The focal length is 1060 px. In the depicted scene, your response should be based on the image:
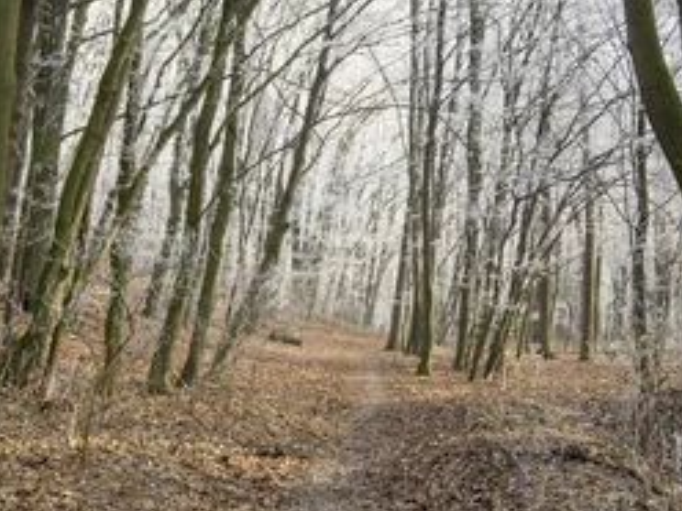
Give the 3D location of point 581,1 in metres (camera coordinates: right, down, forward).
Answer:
(4.30, -4.57, 19.52)

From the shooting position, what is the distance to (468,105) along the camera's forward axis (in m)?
21.2

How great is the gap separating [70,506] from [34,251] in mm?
5806

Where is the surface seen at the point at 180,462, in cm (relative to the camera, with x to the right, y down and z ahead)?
(-139, 180, 904)

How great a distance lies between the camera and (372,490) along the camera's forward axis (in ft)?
30.6

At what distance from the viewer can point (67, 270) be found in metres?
10.3

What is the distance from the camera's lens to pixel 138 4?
31.7 feet

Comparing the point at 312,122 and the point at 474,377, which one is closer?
the point at 312,122

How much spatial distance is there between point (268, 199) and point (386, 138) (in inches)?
755

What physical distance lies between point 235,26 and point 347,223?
3991 centimetres

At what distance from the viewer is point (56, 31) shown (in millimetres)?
11805

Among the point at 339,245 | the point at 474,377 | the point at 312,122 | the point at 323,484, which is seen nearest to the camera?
the point at 323,484

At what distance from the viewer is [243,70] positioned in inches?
517

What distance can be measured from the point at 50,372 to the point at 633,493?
5.76m

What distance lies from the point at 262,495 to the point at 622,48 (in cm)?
1418

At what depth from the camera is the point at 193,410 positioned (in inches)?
480

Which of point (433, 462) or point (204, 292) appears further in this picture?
point (204, 292)

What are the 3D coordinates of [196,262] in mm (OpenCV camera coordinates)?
(-1845, 90, 13383)

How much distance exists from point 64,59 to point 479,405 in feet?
21.7

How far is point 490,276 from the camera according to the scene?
670 inches

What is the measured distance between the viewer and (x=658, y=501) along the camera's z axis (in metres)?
7.71

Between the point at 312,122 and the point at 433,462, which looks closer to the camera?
the point at 433,462

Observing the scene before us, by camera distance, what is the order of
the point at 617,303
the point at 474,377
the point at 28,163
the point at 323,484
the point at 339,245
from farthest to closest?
the point at 339,245 → the point at 617,303 → the point at 474,377 → the point at 28,163 → the point at 323,484
